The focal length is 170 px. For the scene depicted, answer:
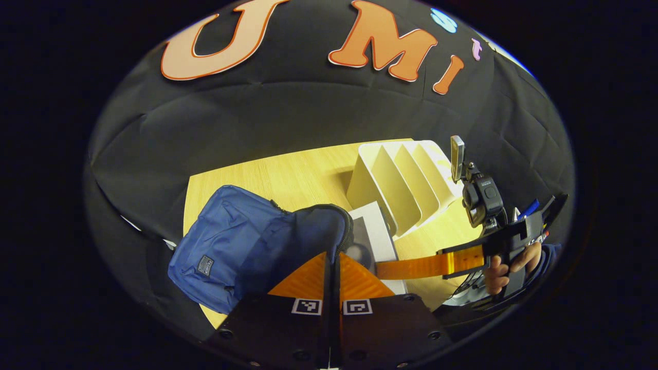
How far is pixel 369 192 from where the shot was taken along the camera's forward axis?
368 mm

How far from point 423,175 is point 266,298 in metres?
0.447

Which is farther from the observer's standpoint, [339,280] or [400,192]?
[400,192]

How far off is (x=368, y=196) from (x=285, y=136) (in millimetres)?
336

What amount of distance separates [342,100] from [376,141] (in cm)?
33.5

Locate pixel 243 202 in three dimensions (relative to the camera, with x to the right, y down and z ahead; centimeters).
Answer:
(-18.3, 3.3, 32.4)

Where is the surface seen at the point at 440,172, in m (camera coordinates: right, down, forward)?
(0.344, -0.056, 0.414)

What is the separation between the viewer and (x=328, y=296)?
7.5cm

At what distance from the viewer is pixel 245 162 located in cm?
52.0

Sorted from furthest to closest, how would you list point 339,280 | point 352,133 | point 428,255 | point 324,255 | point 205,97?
point 352,133 > point 428,255 > point 205,97 > point 324,255 > point 339,280

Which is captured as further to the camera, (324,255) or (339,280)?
(324,255)

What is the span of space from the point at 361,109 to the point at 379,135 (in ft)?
0.719

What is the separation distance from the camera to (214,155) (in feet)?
1.389

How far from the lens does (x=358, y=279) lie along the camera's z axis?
0.303ft

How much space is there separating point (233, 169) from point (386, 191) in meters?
0.498

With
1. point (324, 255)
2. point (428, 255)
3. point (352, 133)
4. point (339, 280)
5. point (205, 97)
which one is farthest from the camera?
point (352, 133)

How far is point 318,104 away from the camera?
0.424 meters

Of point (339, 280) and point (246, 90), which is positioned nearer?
point (339, 280)

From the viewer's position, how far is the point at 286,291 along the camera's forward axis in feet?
0.254

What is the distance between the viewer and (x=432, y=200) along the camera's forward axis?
378 millimetres

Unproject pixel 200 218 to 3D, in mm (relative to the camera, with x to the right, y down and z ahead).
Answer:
(-260, 67, 257)

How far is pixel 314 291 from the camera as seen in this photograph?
79 mm

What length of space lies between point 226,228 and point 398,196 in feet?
1.337
